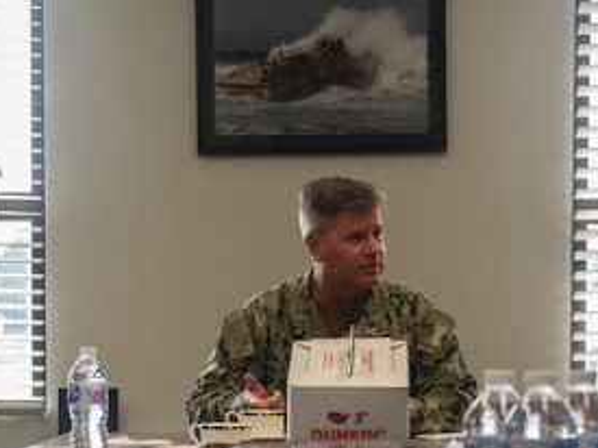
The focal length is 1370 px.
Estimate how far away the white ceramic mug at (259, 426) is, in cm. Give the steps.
Endpoints: (225, 420), (285, 420)
Physical size ≈ 12.0 cm
Apparent size = 285 - 225 = 60 px
Depth = focal length × physical size / apparent size = 1370 × 12.0 / 60 = 274.0 cm
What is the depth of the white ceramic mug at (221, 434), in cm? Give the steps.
Endpoints: (189, 434), (251, 434)
Physical size ≈ 12.1 cm
Apparent size = 251 - 189 = 62 px
Depth = focal length × physical size / apparent size = 1370 × 12.1 / 62 = 267.4 cm
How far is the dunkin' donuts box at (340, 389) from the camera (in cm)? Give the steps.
Endpoints: (286, 389), (409, 389)
Physical size ≈ 21.7 cm
Apparent size = 409 - 286 = 123 px
Depth = focal length × physical size / apparent size = 1370 × 21.7 / 123 = 241.7 cm
